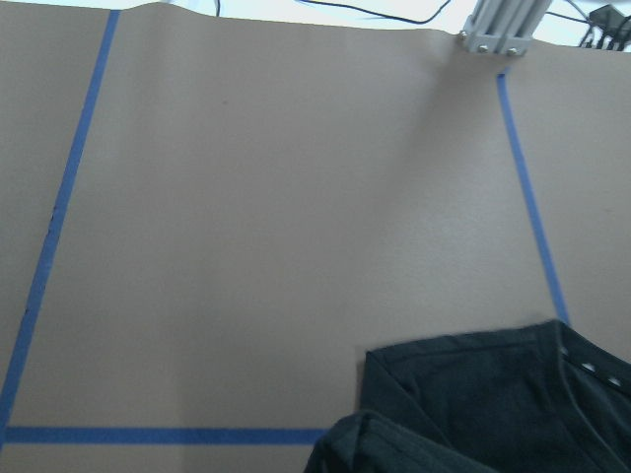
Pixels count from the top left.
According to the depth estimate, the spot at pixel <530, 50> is 49.9 centimetres from the camera.
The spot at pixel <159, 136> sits 40.5 centimetres from the camera.
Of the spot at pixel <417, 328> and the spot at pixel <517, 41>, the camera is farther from the spot at pixel <517, 41>.
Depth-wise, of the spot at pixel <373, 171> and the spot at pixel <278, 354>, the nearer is the spot at pixel <278, 354>.
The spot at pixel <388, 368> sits 33.0 centimetres from the camera.
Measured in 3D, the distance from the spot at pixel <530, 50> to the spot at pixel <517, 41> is 3.8 centimetres.
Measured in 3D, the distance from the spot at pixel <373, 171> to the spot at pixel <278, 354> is 18.2 centimetres.
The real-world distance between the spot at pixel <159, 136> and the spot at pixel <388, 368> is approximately 27.5 centimetres.
